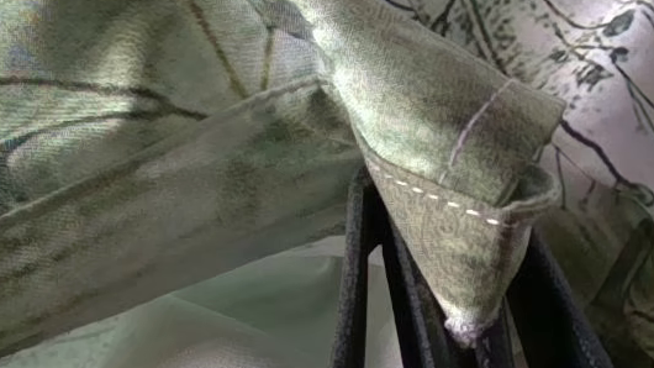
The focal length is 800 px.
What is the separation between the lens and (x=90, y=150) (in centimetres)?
13.4

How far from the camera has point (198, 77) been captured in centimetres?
13.4

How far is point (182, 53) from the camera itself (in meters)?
0.134

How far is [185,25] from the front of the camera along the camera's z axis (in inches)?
5.29

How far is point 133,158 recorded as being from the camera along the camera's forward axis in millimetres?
135
